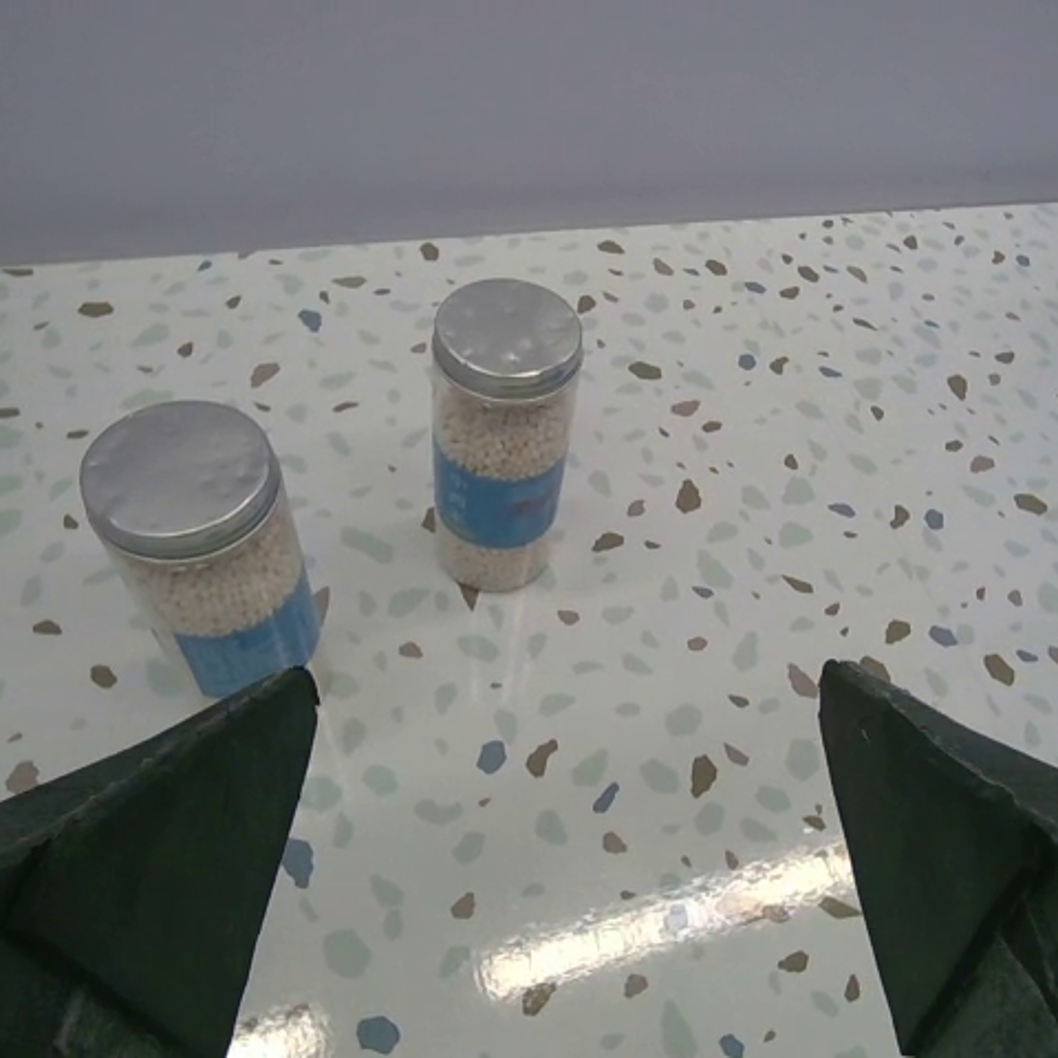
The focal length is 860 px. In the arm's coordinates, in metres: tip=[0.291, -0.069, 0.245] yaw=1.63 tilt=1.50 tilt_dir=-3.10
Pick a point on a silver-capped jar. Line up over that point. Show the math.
Silver-capped jar: pixel (184, 479)
Where the gripper would land: (511, 966)
Offset right in the picture ≈ -0.115 m
Offset up in the picture ≈ 0.107 m
Picture right, in the arm's axes = (cos(yaw), sin(yaw)) = (cos(1.63), sin(1.63)) = (-0.059, 0.998)
Picture up, in the arm's axes = (-sin(yaw), cos(yaw)) = (-0.998, -0.059)
Move = offset right × picture right + offset up × picture up = -0.115 × (-0.059, 0.998) + 0.107 × (-0.998, -0.059) = (-0.100, -0.121) m
Goal = tip + move = (0.291, -0.069) + (-0.100, -0.121) = (0.191, -0.190) m
Length of the move = √((-0.100)² + (-0.121)²) = 0.157 m
Already lined up (within 0.02 m)? 0.157 ≥ 0.02, so no
